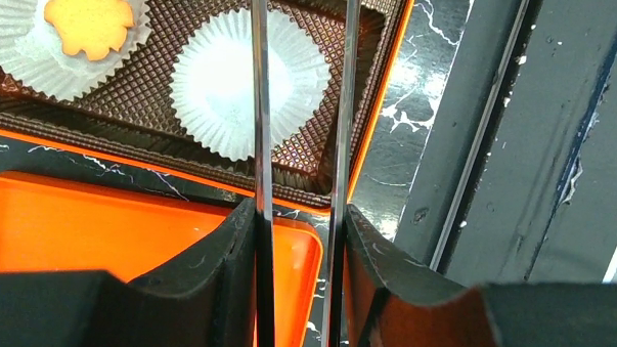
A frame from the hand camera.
Operator: For someone being photographed and looking back at this camera, is the round orange cookie on their left or right?
(A) right
(B) left
Robot: (A)
Operator: If a marble started at the white paper liner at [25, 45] and rolled straight toward the right edge of the photo, would it cross the photo's centre line?
(A) yes
(B) no
Robot: (A)
Operator: Suppose two copies of the white paper liner slid sideways at the same speed in opposite directions. Which way, right or left, is the one that exits the photo first going?
(A) left
(B) right
Robot: (A)
Operator: If this photo were rotated 180 degrees, would the round orange cookie end up left of centre?
(A) no
(B) yes
Robot: (A)
